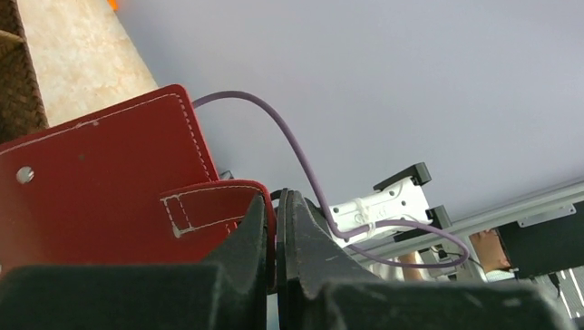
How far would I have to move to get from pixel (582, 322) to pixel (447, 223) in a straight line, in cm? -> Approximately 449.1 centimeters.
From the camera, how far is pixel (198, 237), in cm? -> Approximately 17.3 centimeters.
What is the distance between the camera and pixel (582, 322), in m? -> Approximately 3.878 meters.
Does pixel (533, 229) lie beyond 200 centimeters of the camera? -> No.
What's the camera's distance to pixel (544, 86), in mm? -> Approximately 692 millimeters.
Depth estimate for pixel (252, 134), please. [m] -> Approximately 0.819 meters.
